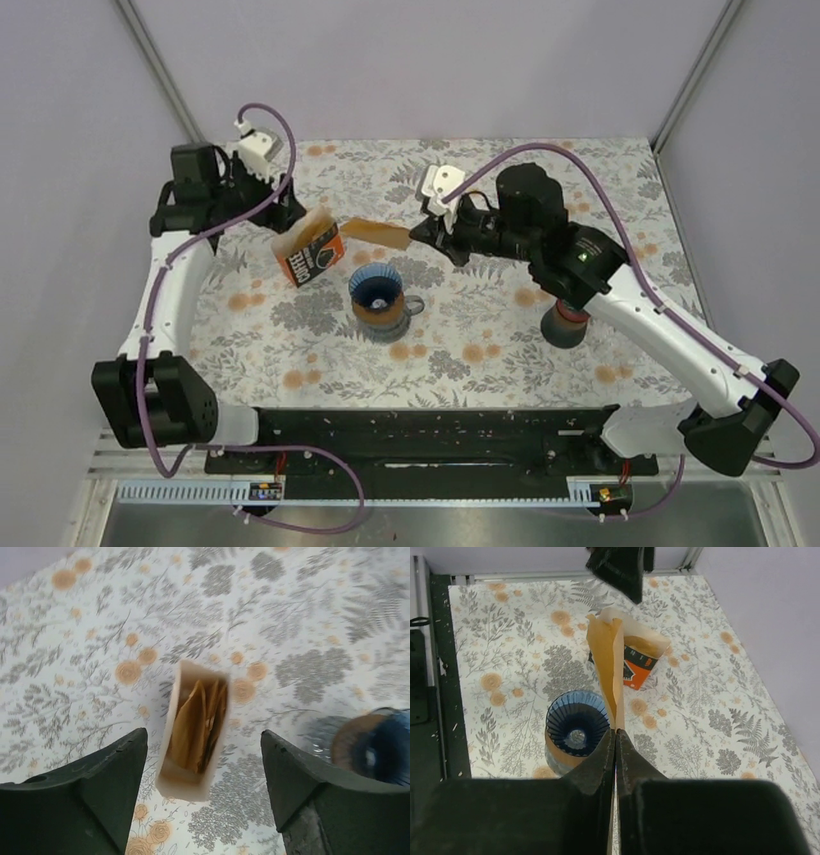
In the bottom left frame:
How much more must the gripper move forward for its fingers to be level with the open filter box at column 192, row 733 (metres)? 0.071 m.
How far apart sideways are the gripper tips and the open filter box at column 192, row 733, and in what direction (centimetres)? Left: 1.3 cm.
